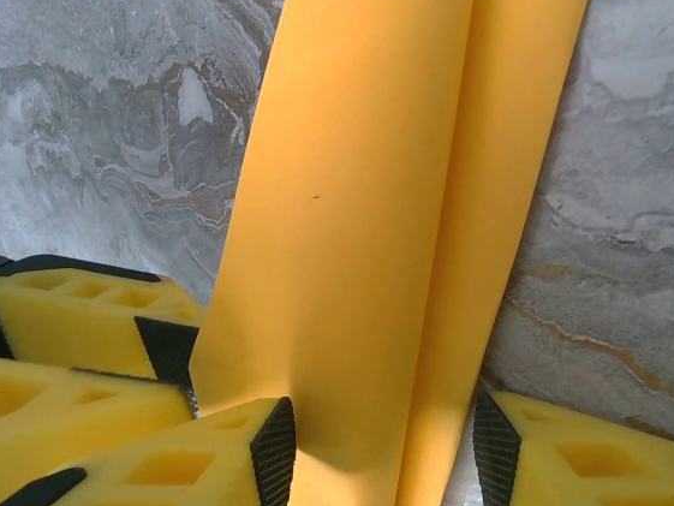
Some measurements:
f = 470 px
The paper at (316,311) right of the gripper?
Answer: No
Camera-to-paper at (316,311) range in inches? Leave out the unit.
Answer: 3.6
